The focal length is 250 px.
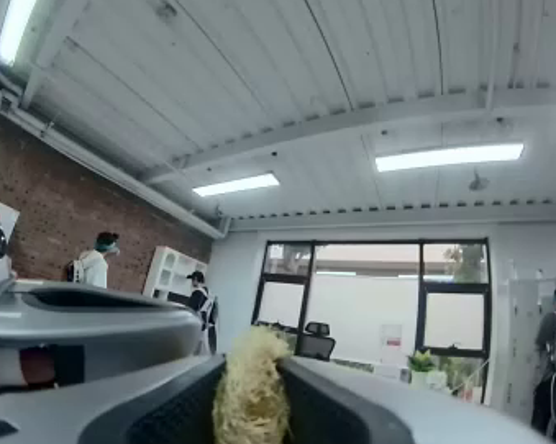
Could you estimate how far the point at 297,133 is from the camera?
2.21 meters

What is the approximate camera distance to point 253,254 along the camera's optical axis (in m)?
4.38

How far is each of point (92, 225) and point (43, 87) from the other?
6.123 feet

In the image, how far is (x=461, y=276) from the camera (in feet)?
9.81

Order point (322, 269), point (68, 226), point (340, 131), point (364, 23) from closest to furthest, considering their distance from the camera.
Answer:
point (364, 23)
point (340, 131)
point (68, 226)
point (322, 269)

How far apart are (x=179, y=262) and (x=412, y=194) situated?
11.913 feet

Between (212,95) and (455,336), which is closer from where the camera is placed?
(212,95)

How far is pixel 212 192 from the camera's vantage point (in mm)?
3046

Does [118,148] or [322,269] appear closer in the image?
[118,148]

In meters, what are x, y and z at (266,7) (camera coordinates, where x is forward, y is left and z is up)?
(1.321, 0.048, 1.399)

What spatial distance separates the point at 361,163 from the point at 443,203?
4.700 ft

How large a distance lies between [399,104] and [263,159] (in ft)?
5.26

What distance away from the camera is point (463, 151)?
1664mm

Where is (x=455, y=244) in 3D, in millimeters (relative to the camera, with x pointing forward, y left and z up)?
(3205, -2586, -309)

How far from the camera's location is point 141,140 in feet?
9.06

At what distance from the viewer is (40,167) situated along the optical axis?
2253 millimetres

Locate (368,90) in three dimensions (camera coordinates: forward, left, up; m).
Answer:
(1.820, -0.733, 1.053)

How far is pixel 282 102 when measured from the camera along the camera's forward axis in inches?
81.72

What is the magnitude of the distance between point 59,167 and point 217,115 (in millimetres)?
2250

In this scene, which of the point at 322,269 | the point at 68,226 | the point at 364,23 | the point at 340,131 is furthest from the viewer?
the point at 322,269

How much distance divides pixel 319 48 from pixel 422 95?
2.959 feet

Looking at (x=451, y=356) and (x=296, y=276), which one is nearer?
(x=451, y=356)

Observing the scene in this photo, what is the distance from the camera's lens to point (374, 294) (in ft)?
11.44
